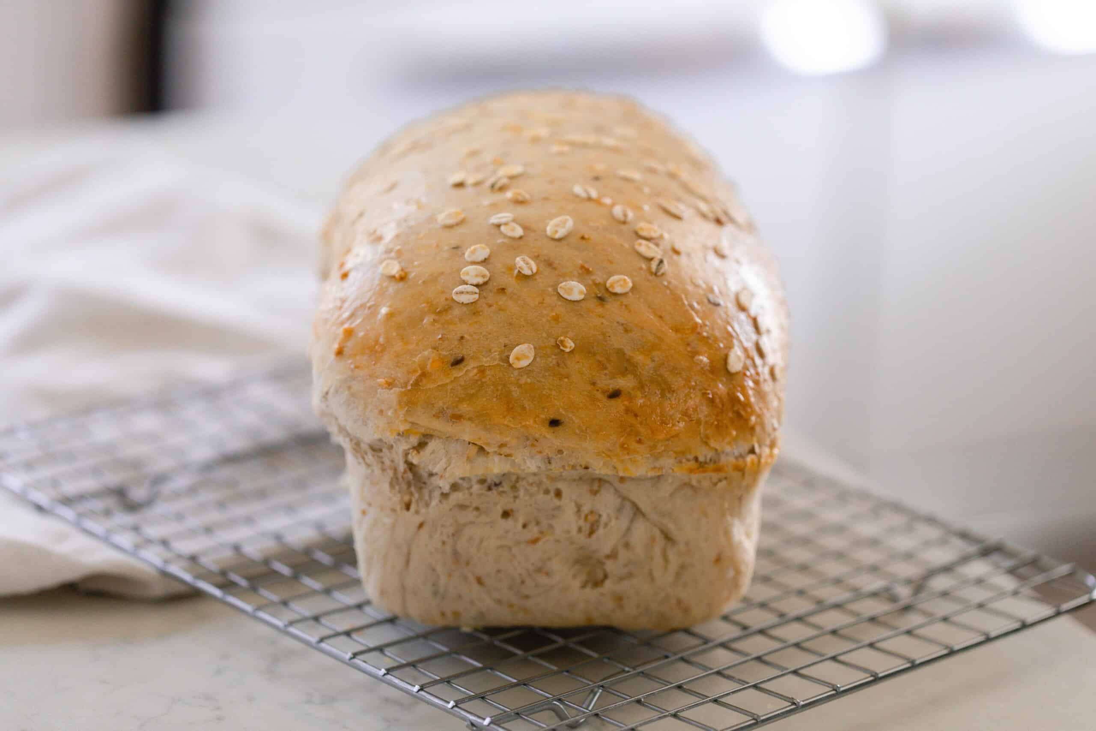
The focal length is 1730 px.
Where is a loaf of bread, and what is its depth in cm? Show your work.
Position in the image: (548, 367)
Endpoints: (509, 95), (588, 622)
Size in pixels = sqrt((588 - 509)^2 + (622 - 95)^2) = 533 px
Actual size ≈ 14.5 cm
Depth = focal length * actual size / size in pixels = 1730 * 14.5 / 533 = 47.1 cm
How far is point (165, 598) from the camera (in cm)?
52.8
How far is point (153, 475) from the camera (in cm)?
60.8
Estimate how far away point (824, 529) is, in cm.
58.2
